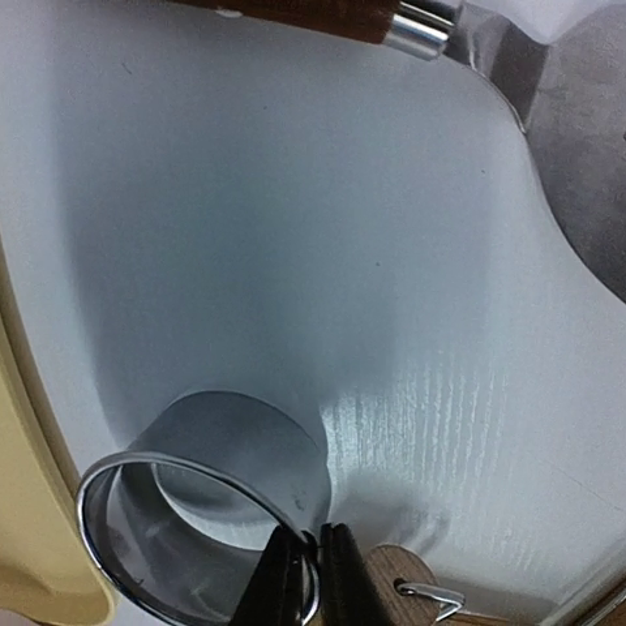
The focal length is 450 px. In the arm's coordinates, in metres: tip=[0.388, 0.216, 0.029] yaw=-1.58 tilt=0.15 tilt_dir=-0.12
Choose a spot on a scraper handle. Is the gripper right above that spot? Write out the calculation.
Scraper handle: at (417, 26)
Spot straight below the gripper: (324, 488)
Offset right in the image ≈ 0.018 m
Offset up in the image ≈ 0.107 m
Image right, in the arm's axes = (cos(yaw), sin(yaw)) = (cos(-1.58), sin(-1.58)) = (-0.009, -1.000)
Image up, in the arm's axes = (-sin(yaw), cos(yaw)) = (1.000, -0.009)
Move = offset right × image right + offset up × image up = 0.018 × (-0.009, -1.000) + 0.107 × (1.000, -0.009) = (0.107, -0.019) m
Goal = tip + move = (0.388, 0.216) + (0.107, -0.019) = (0.495, 0.197) m
Length of the move = √(0.107² + (-0.019)²) = 0.109 m
Lined up (within 0.02 m)? 0.109 ≥ 0.02, so no
